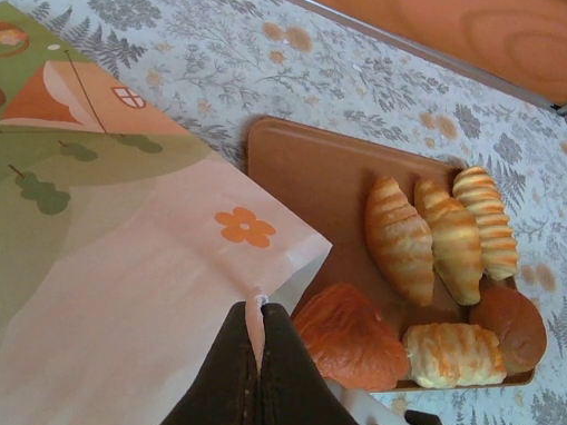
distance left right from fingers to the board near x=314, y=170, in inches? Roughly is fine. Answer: Best guess: 3 in to the right.
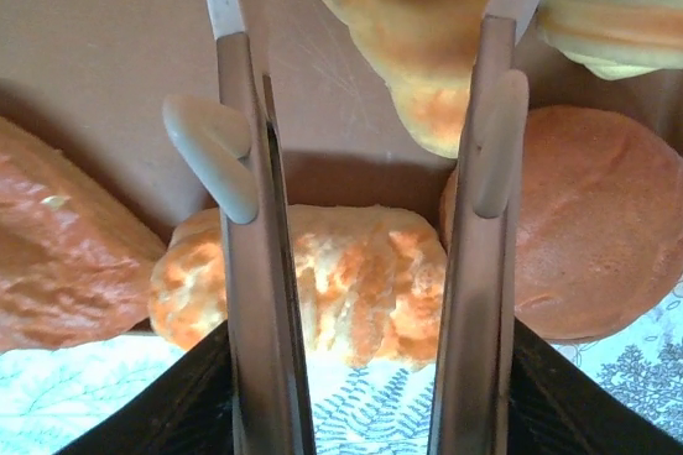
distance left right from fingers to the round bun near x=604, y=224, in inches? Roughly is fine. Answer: Best guess: 3 in to the right.
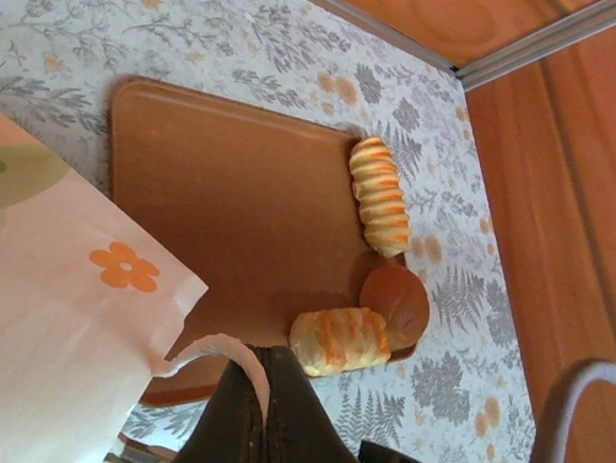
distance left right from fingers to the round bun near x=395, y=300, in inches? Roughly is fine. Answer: Best guess: 6 in to the right.
